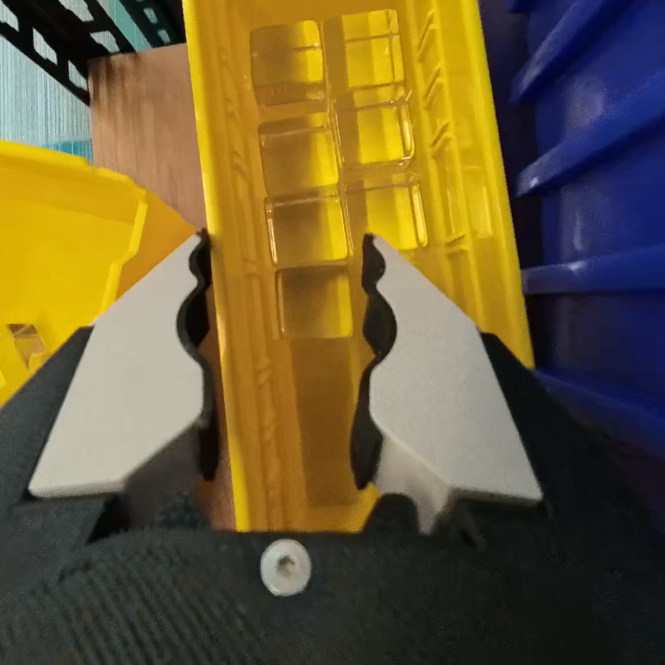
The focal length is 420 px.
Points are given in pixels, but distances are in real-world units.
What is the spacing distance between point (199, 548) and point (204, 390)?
0.028 m

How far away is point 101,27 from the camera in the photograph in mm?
214

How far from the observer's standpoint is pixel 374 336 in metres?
0.110

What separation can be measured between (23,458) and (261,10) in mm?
221

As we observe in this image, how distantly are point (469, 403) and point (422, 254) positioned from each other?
0.143 metres

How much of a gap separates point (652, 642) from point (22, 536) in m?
0.077

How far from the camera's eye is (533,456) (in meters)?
0.074

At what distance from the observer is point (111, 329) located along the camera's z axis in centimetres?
8.7

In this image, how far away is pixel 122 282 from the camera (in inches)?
5.72

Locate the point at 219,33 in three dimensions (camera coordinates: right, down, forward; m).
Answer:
(-0.049, -0.130, 0.163)

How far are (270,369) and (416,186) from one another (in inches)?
4.77

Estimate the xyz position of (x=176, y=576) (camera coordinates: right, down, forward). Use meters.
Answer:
(-0.018, 0.027, 0.052)

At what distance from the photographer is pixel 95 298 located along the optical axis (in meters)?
0.245

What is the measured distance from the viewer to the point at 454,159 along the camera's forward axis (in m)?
0.168

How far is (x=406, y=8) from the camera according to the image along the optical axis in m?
0.187

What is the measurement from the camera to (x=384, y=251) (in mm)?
119

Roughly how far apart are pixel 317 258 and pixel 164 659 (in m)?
0.194

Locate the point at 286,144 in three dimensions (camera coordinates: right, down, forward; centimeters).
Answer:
(-2.6, -10.6, 22.0)
